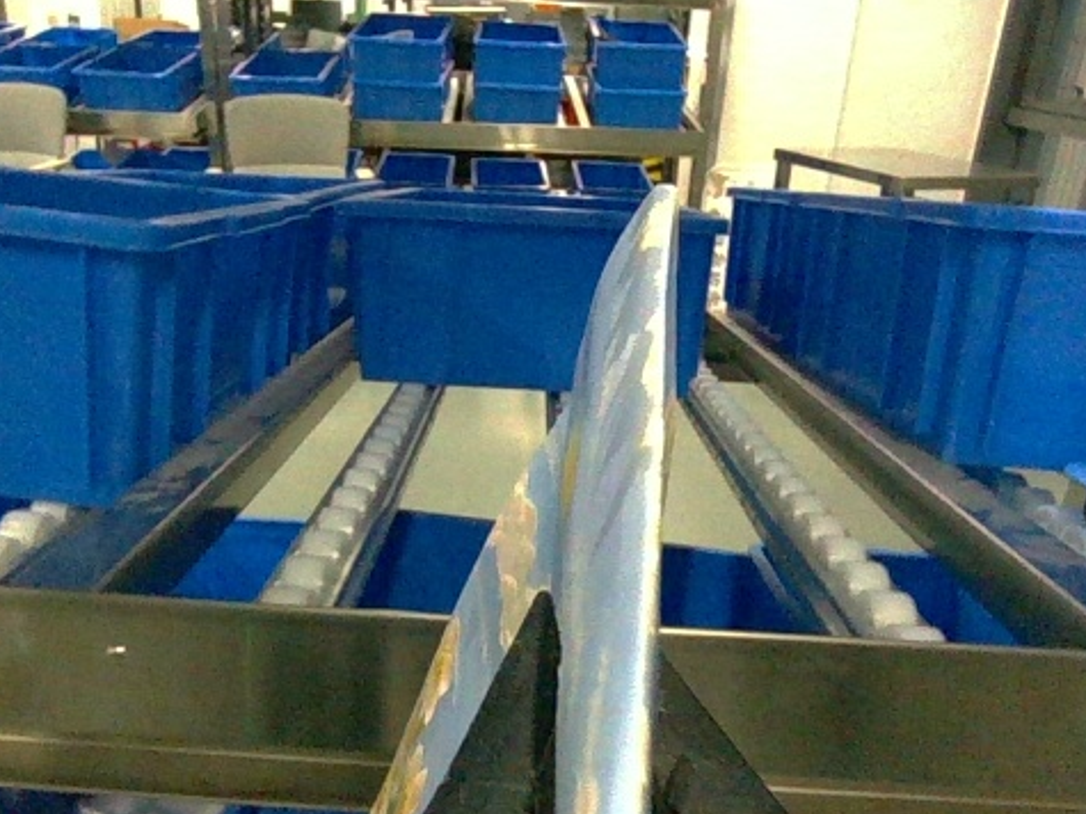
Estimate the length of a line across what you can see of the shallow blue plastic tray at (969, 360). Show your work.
Real span: about 17.3 cm
Edge pixels: (963, 463), (980, 206)
Apparent span = sqrt((980 - 963)^2 + (463 - 206)^2) = 258 px
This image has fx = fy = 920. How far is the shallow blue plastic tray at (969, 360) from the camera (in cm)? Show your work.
Depth = focal length * real span / apparent span = 920 * 17.3 / 258 = 61.7 cm
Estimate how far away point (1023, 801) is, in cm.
39.1
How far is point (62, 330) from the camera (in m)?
0.497
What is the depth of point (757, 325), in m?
1.114
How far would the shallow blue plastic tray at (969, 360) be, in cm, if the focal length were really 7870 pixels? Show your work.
Depth = focal length * real span / apparent span = 7870 * 17.3 / 258 = 527.7 cm
